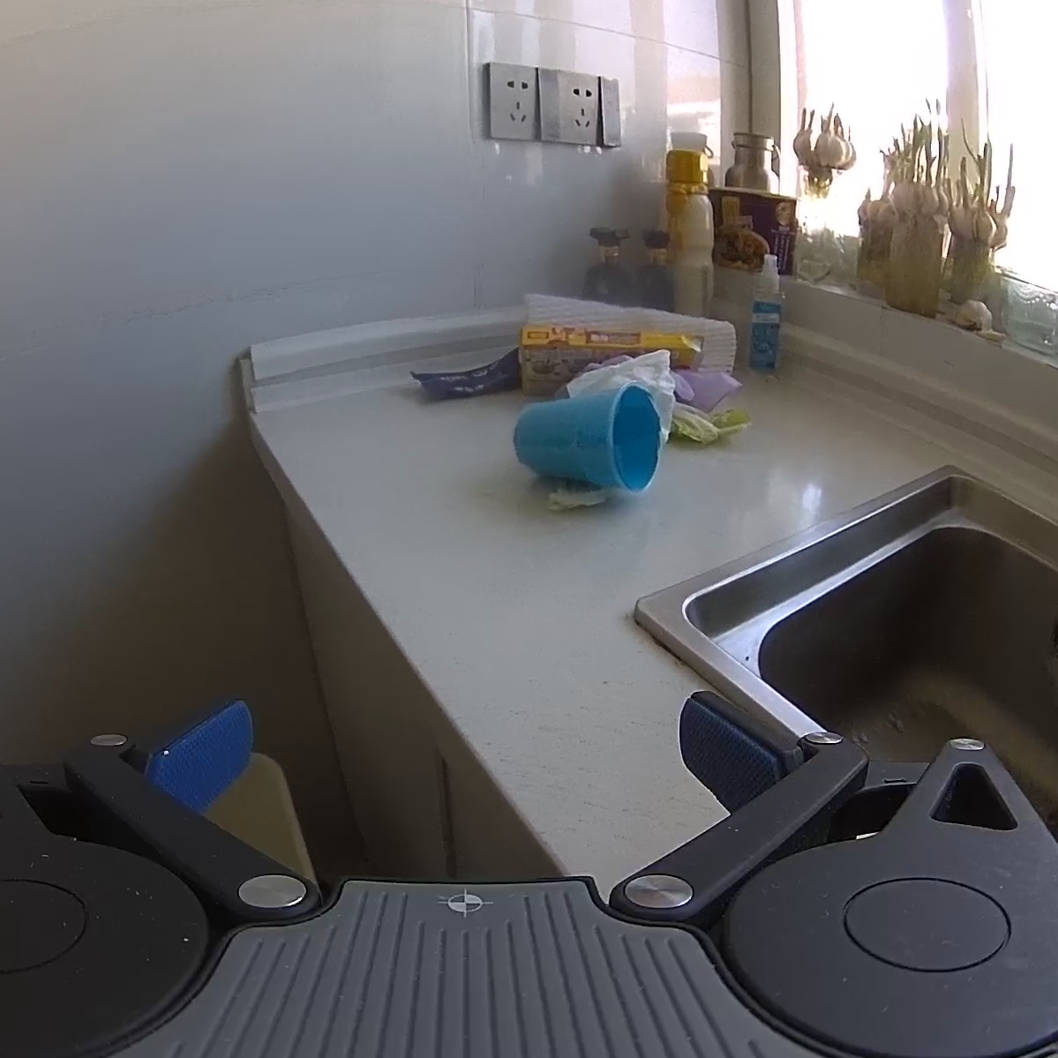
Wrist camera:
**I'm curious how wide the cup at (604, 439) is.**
Best guess: 5.7 cm.

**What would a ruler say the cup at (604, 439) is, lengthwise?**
Approximately 9.6 cm.

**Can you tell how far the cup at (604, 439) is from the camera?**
About 38.9 cm.

